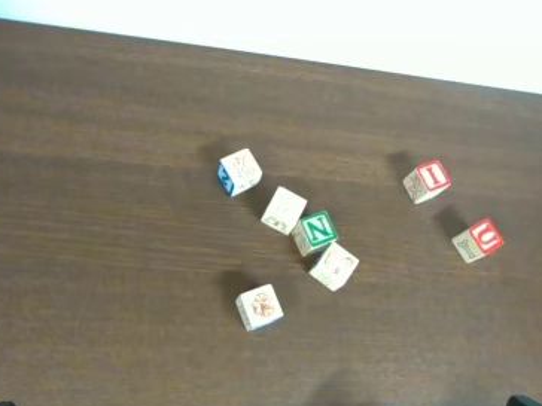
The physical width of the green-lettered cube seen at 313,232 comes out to 0.039 meters.
